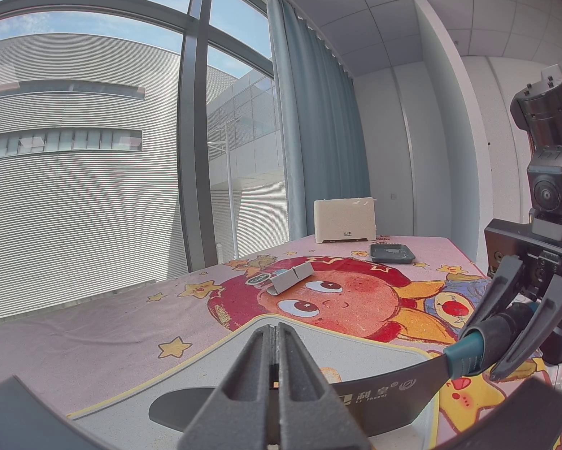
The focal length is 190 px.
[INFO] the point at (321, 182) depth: 47 in
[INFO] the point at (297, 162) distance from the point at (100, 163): 38 in
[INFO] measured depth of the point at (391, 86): 94 in
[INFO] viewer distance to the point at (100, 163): 20 in
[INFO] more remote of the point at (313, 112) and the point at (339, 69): the point at (339, 69)
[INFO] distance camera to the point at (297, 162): 43 in
